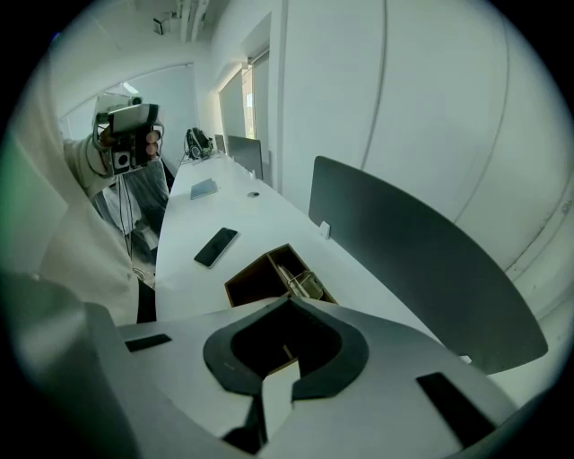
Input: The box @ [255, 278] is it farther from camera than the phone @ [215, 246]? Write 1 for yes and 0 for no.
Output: 0
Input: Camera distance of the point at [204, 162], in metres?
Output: 1.22 metres.
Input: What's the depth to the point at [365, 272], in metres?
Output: 0.36 metres.
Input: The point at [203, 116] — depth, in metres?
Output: 1.71 metres.
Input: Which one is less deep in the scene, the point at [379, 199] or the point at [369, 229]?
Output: The point at [379, 199].
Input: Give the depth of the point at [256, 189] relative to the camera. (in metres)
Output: 0.73 metres.
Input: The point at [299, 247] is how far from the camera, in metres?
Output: 0.44 metres.
